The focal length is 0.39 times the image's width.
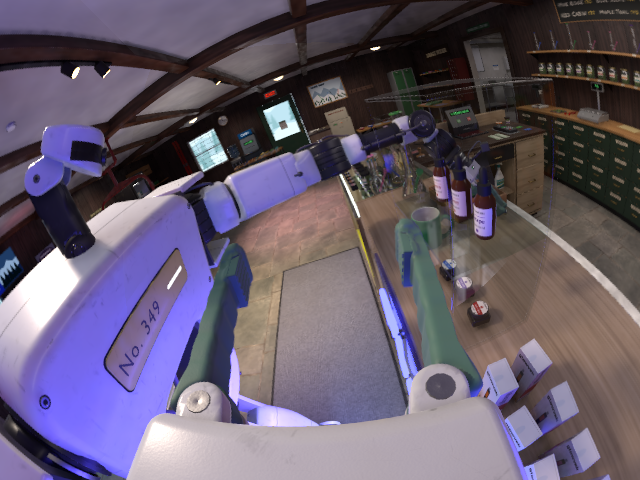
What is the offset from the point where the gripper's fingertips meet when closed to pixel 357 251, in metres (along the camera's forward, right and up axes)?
(2.425, 0.391, -0.111)

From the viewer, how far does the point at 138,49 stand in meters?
1.049

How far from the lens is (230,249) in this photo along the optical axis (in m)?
0.165

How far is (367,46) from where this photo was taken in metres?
3.961

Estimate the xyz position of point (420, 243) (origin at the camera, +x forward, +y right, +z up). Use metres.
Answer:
(0.142, 0.060, -0.002)

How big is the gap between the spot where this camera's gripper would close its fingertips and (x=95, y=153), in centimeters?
27.1

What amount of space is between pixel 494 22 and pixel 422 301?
15.649 ft

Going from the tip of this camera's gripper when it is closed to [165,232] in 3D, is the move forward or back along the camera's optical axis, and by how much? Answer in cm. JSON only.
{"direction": "forward", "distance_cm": 12.4}

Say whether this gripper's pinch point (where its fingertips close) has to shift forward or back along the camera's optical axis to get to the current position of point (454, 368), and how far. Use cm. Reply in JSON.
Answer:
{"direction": "back", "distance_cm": 11.4}

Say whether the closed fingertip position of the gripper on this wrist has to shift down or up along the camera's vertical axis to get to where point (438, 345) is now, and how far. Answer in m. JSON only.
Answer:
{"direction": "down", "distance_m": 0.028}

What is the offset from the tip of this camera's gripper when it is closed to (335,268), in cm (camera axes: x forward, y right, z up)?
(231.9, 15.4, -27.6)

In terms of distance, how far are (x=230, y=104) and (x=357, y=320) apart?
21.795ft

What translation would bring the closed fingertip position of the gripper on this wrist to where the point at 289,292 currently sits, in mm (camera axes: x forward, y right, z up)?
(2253, -301, -509)

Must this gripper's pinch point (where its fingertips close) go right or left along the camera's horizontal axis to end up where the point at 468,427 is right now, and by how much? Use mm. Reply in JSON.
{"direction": "right", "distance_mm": 32}

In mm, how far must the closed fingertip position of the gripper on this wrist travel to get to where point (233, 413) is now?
123

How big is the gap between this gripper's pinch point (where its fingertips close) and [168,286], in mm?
244

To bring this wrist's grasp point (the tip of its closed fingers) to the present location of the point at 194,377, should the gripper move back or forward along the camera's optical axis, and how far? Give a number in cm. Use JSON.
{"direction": "back", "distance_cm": 10.0}

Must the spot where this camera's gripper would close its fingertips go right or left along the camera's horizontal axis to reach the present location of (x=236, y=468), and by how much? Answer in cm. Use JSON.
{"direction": "left", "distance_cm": 1.9}

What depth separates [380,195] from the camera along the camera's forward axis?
1.035 meters

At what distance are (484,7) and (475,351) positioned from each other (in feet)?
15.219
